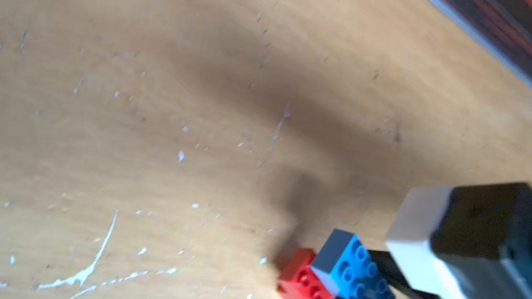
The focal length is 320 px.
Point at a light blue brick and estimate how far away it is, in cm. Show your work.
Position in the image: (343, 265)
Edge pixels: (331, 293), (372, 261)
Span in the image = √((372 − 331)² + (293 − 261)²) = 52 px
Actual span ≈ 3.5 cm
Depth = focal length × actual span ÷ span in the image = 320 × 3.5 ÷ 52 = 21.5 cm
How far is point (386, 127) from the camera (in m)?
0.401
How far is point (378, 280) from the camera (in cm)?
22.5
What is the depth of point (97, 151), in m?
0.227
